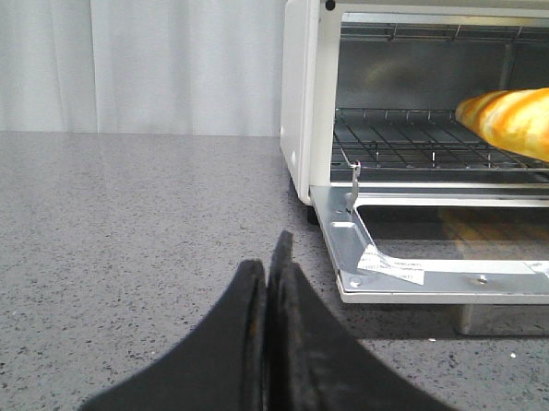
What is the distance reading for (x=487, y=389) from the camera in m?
0.233

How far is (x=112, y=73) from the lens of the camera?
0.708m

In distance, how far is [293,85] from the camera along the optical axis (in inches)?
16.48

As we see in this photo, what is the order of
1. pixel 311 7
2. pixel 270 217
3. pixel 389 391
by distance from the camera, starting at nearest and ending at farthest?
pixel 389 391
pixel 311 7
pixel 270 217

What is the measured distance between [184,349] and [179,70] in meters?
0.695

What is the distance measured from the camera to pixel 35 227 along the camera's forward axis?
40.0cm

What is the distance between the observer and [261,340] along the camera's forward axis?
0.094m

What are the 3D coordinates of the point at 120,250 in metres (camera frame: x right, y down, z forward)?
(-0.123, 0.036, 0.363)

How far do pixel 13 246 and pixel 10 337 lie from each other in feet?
0.416

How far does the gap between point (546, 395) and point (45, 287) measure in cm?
30.3

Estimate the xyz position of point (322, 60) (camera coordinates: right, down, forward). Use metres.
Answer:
(0.037, -0.113, 0.349)

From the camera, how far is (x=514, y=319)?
0.266m

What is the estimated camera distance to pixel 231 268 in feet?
1.112

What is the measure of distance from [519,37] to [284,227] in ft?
1.195

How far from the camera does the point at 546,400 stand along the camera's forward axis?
0.745 ft

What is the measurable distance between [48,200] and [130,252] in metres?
0.159

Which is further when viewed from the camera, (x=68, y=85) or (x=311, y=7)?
(x=68, y=85)

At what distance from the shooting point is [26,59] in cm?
69.4

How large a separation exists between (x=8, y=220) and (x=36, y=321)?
178mm

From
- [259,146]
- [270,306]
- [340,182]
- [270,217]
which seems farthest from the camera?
[259,146]

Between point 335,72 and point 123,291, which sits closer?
point 123,291

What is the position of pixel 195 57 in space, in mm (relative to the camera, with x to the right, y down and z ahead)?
(-125, -233, 707)

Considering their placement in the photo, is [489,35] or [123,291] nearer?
[123,291]
